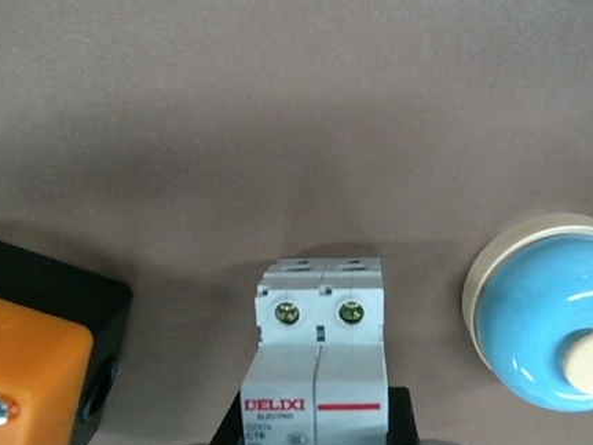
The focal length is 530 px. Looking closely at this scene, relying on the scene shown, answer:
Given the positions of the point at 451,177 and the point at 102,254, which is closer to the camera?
the point at 451,177

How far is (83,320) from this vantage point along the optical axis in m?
0.18

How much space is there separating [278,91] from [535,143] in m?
0.09

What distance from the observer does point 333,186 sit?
17.9cm

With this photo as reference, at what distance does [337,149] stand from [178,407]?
12.0 cm

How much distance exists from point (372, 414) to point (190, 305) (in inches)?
3.59

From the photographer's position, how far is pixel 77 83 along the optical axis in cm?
17.9

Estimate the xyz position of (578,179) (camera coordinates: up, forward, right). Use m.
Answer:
(0.014, 0.167, 0.094)

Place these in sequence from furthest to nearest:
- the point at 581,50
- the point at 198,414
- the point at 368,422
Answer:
the point at 198,414 > the point at 581,50 > the point at 368,422

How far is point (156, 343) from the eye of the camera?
0.21 metres

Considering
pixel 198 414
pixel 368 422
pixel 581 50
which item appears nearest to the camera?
pixel 368 422

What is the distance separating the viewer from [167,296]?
200mm

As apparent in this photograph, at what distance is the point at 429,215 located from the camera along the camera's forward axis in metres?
0.18

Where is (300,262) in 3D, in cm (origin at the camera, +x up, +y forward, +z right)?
(-1.3, 18.0, 0.2)

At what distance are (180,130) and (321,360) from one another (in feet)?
0.29

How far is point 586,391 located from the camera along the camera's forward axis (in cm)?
14.4

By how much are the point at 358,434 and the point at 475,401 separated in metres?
0.09

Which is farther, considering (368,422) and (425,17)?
(425,17)

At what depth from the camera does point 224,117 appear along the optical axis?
0.578 ft

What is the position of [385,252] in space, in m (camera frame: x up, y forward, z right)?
(-0.011, 0.183, 0.031)

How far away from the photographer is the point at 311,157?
17.7 cm

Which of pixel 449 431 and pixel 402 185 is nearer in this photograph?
pixel 402 185

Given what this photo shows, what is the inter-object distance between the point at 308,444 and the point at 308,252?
0.230 ft
